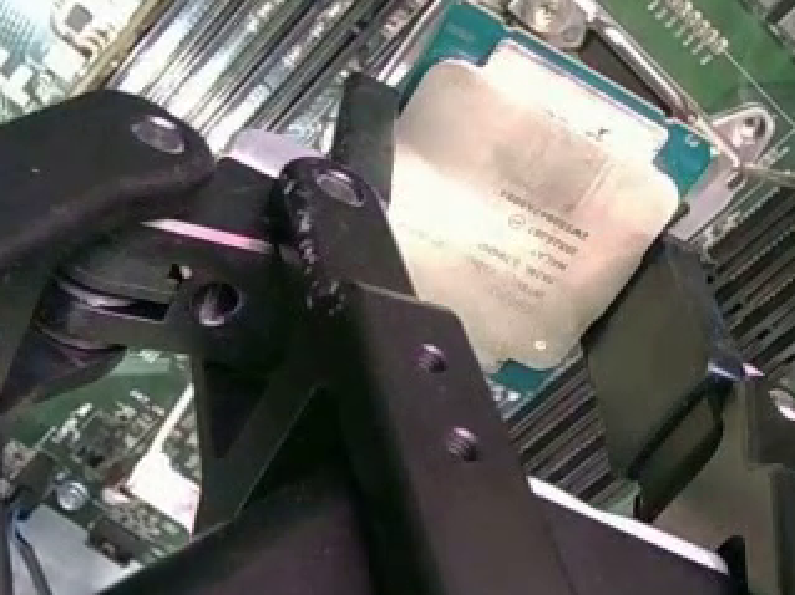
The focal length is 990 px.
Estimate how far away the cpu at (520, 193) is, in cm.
14.9
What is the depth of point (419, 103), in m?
0.136
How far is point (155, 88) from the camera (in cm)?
20.3
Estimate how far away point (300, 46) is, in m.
0.199
